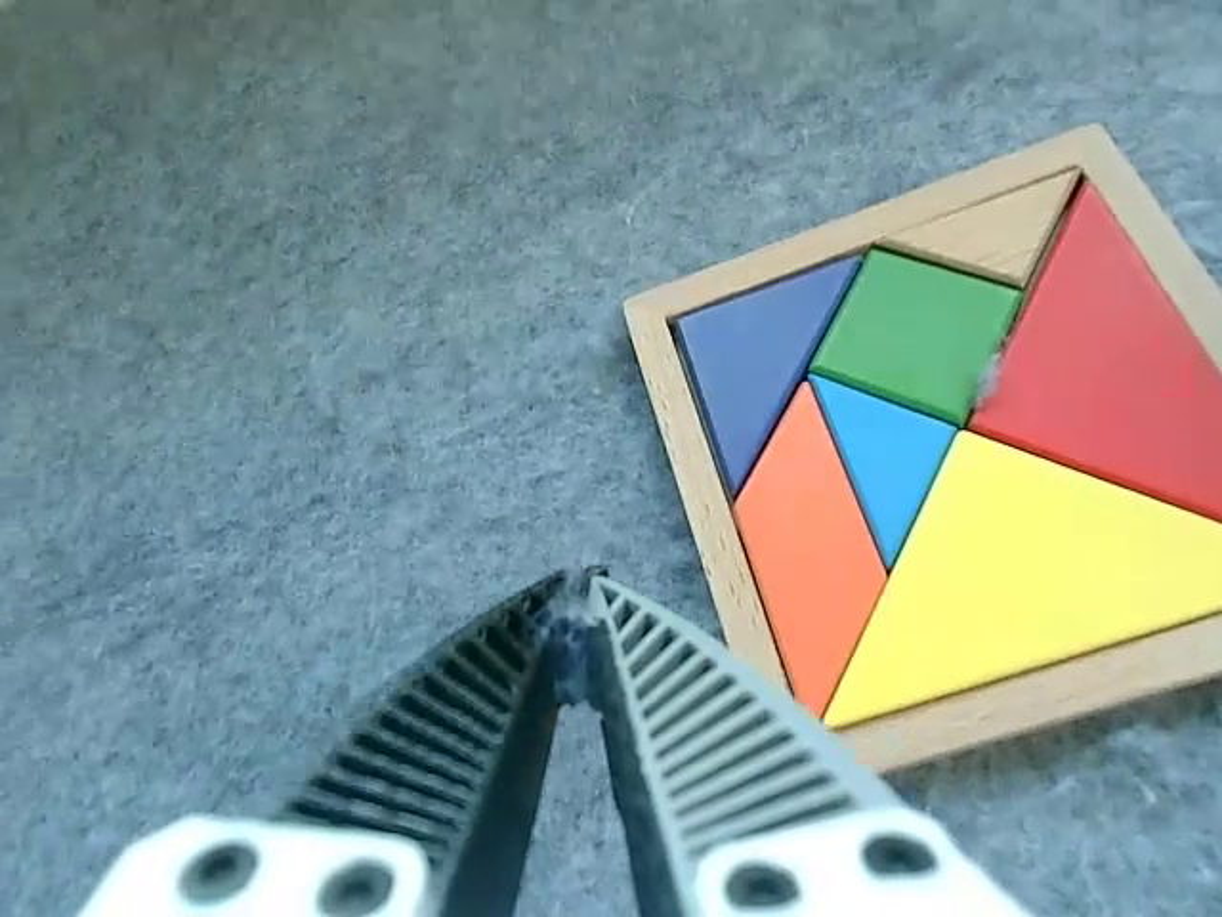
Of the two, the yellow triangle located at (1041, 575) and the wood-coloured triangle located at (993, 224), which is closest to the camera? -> the yellow triangle
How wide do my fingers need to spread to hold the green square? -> 34 millimeters
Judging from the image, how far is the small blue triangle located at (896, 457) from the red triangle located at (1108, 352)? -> 50 millimeters
